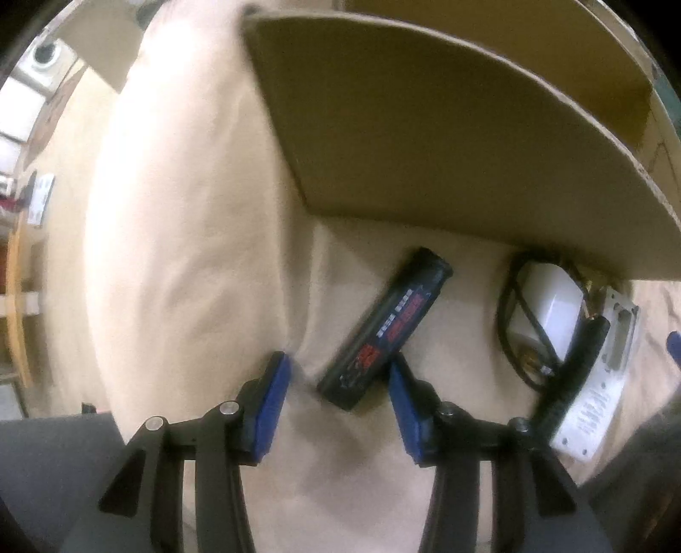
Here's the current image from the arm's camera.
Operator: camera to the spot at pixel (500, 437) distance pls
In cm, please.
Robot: Estimated at 6.0 centimetres.
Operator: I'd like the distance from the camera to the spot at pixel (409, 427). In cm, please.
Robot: 7.2 centimetres.
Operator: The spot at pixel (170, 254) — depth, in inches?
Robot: The spot at pixel (170, 254) sits about 4.2 inches away.
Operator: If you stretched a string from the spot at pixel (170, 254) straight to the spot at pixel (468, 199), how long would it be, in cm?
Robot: Approximately 12.8 centimetres.
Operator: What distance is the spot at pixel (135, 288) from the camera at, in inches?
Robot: Close to 4.2 inches.
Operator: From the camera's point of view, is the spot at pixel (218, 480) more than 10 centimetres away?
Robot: No
